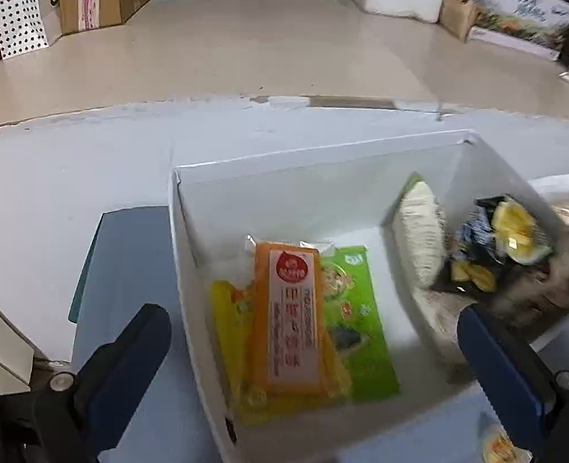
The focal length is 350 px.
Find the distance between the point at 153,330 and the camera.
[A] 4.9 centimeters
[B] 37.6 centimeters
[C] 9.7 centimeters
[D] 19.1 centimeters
C
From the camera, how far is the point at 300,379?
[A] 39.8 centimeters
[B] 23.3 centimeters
B
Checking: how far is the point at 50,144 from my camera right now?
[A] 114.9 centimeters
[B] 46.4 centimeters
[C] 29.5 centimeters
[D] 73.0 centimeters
C
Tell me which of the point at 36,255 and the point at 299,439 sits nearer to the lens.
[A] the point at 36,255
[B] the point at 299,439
B
